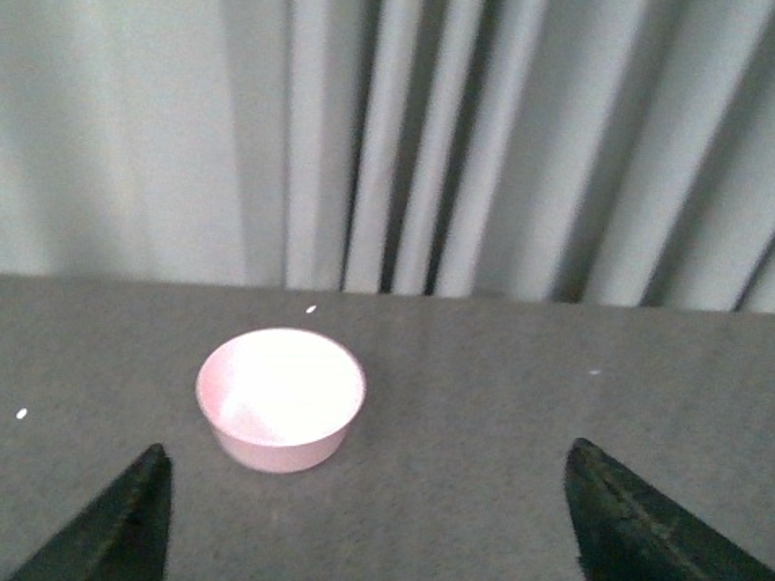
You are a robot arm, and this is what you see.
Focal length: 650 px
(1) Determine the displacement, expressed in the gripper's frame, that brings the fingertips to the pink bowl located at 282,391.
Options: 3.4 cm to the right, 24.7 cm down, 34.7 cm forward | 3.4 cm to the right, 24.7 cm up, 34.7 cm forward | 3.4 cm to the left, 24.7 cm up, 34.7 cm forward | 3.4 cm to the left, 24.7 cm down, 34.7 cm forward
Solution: 3.4 cm to the left, 24.7 cm down, 34.7 cm forward
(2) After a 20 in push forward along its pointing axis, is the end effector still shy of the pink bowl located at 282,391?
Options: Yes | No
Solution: No
